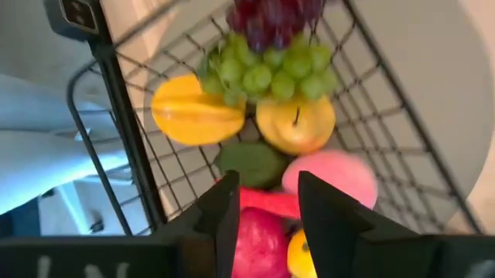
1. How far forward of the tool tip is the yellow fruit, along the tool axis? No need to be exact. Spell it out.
one hundred thirty millimetres
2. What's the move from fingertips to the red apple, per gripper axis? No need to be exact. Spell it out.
left zero millimetres, down one hundred millimetres, forward sixty-seven millimetres
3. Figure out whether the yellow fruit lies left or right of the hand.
left
